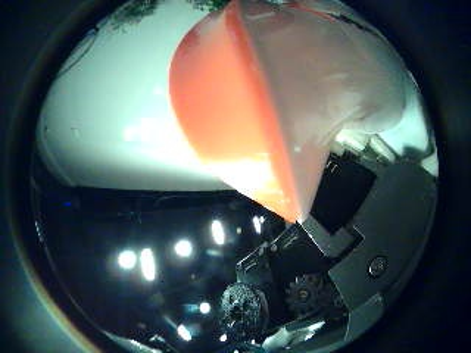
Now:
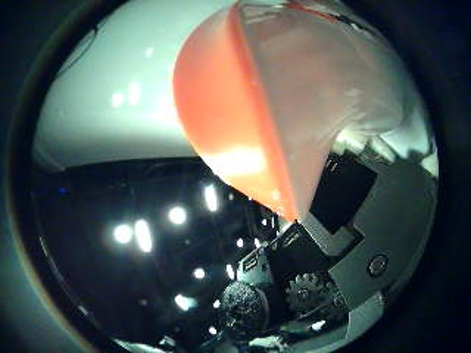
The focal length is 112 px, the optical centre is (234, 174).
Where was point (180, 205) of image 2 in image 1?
[186, 238]
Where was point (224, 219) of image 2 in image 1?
[232, 253]
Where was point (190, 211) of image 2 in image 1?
[196, 244]
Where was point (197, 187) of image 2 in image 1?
[205, 221]
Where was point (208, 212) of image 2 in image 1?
[215, 246]
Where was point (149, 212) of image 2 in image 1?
[155, 243]
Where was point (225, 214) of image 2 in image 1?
[233, 247]
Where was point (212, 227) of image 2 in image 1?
[219, 261]
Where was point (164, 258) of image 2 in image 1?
[167, 288]
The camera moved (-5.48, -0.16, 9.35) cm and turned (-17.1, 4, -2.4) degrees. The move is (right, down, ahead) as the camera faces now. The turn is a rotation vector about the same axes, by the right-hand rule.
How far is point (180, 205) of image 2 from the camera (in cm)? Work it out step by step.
In image 1: (186, 238)
Lens distortion: too large to triangulate
Estimated depth: about 307.5 cm
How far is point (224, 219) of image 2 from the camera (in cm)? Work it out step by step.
In image 1: (232, 253)
Lens distortion: too large to triangulate
Estimated depth: about 392.8 cm
